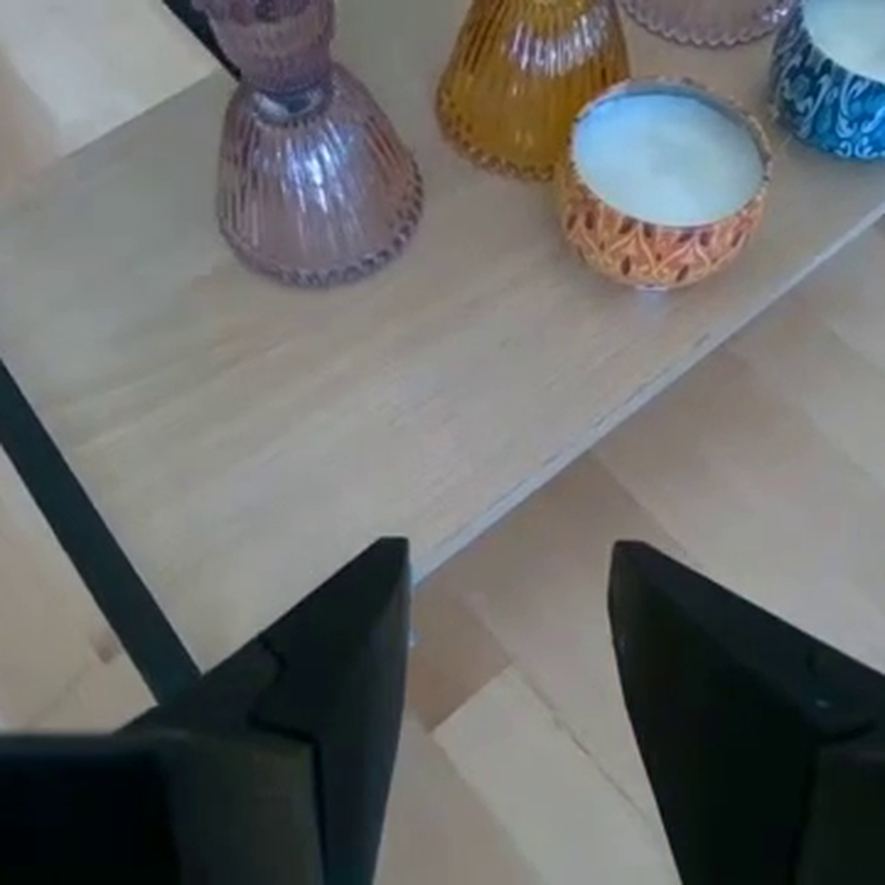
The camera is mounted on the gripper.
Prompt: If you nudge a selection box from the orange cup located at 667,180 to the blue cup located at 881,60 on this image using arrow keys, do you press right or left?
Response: right

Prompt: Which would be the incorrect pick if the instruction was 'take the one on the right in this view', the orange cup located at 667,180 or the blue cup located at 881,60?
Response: the orange cup

